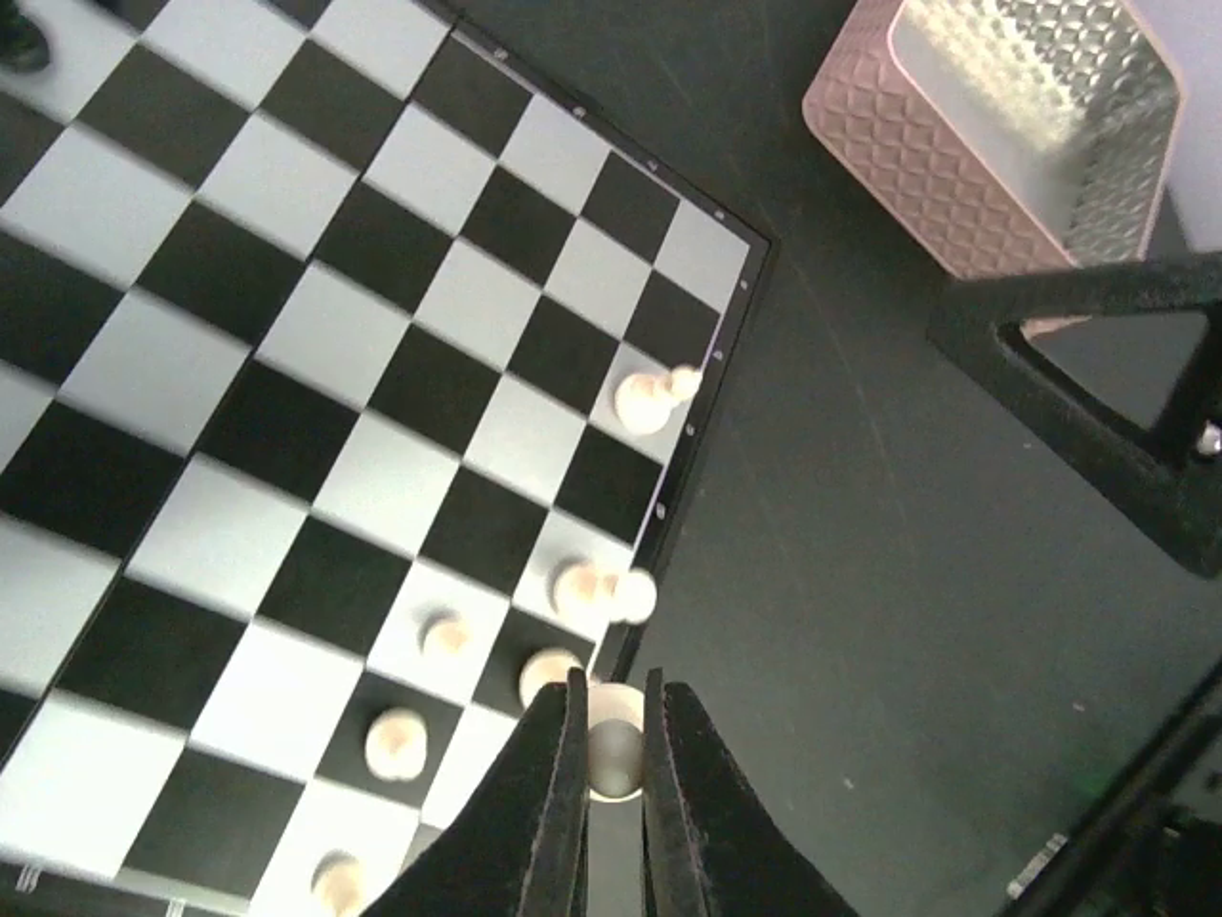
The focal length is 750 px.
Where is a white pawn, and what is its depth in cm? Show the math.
Location: (646, 400)
Endpoints: (636, 373), (673, 409)
Apparent span = sqrt((673 - 636)**2 + (409 - 373)**2) = 52 px
Physical span ~ 1.8 cm
Depth = focal length * physical span / apparent span = 750 * 1.8 / 52 = 26.0 cm
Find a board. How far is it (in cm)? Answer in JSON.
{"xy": [340, 276], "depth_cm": 21.5}
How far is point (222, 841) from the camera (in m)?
0.18
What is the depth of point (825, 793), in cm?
28.9
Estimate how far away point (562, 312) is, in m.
0.25
